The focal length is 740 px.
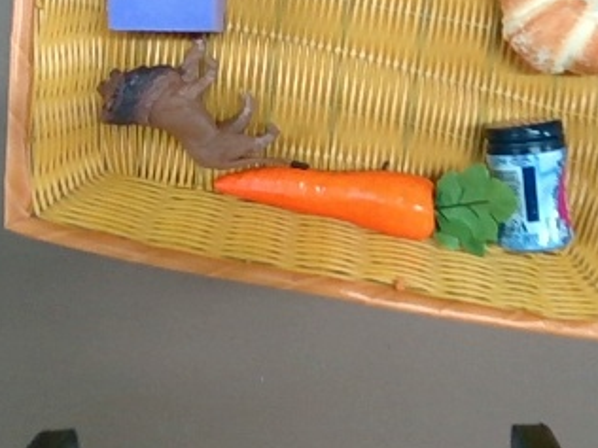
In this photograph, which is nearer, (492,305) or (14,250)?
(492,305)

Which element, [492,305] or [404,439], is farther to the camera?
[404,439]

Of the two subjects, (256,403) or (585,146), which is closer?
(585,146)

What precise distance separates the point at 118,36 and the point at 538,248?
0.293m

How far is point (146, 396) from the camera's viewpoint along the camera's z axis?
524 millimetres

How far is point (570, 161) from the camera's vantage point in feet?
1.542

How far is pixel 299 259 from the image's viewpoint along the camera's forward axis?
447 millimetres

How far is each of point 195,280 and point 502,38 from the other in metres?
0.259

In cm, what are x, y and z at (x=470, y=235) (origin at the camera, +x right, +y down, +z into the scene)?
(10.5, 0.7, 44.3)

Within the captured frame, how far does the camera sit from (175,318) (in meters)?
0.512

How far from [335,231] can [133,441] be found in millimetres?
212

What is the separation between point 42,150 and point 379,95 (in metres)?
0.209

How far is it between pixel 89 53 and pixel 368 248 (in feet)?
0.695

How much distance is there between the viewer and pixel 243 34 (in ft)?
1.525

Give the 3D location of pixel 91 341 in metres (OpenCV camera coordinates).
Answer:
(-0.141, 0.080, 0.519)

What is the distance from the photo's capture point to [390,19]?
1.503ft

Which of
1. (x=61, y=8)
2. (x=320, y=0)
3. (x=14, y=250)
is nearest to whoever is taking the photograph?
(x=61, y=8)

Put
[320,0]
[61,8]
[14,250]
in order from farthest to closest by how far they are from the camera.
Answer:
[14,250] → [320,0] → [61,8]

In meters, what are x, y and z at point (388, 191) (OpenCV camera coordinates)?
(0.056, -0.020, 0.453)

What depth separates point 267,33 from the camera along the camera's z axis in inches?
18.27

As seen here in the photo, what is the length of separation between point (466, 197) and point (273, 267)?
124mm

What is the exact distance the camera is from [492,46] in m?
0.458

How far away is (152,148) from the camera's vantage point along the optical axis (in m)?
0.481
